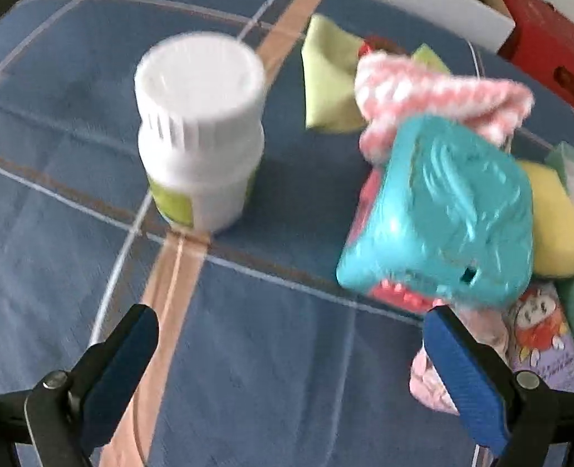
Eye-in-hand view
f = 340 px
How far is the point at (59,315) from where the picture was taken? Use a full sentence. The point at (59,315) has a depth from the camera of 15.8 centimetres.
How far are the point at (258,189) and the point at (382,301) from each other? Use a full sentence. The actual distance between the point at (258,189) and the point at (382,301) is close to 10.0 centimetres.
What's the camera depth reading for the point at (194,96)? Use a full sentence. The estimated depth of the point at (194,96) from the camera is 11.0 centimetres.
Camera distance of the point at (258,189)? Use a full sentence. Along the camera's viewing axis, the point at (258,189) is 20.9 centimetres out.
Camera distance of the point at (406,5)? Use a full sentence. From the lens, the point at (406,5) is about 37.0 centimetres away.
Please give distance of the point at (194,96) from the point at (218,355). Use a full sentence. The point at (218,355) lies at a distance from the point at (194,96) of about 12.6 centimetres.
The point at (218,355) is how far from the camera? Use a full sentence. The distance between the lens and the point at (218,355) is 16.8 centimetres.
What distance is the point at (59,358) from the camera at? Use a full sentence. The point at (59,358) lies at roughly 14.9 centimetres from the camera.
